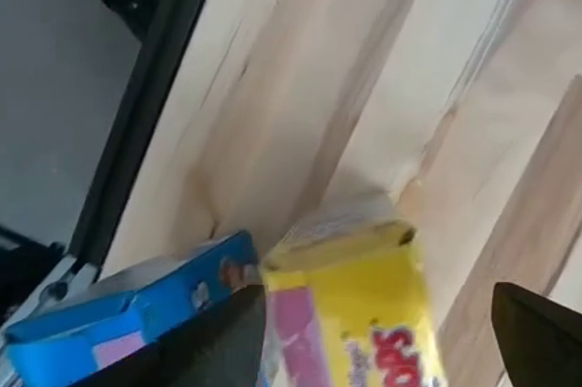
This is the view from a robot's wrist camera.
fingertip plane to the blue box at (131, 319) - 6 millimeters.
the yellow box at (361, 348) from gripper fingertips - 15 millimeters.
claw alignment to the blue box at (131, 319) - Left by 67 millimeters / down by 9 millimeters.
